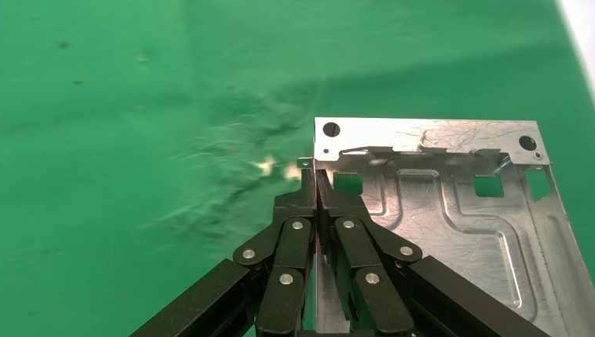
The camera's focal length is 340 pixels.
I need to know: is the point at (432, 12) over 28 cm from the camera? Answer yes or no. No
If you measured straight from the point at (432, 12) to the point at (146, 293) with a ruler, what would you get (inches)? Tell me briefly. The estimated distance from the point at (146, 293) to the point at (432, 12) is 9.1 in.
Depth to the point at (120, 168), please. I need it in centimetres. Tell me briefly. The depth of the point at (120, 168) is 17.7 cm.
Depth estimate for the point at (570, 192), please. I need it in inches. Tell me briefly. Along the camera's viewing axis, the point at (570, 192) is 7.3 in out.
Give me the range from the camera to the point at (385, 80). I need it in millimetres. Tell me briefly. Looking through the camera, the point at (385, 80) is about 200 mm away.
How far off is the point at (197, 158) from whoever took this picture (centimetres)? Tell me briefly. In this image, the depth of the point at (197, 158) is roughly 18.0 cm.
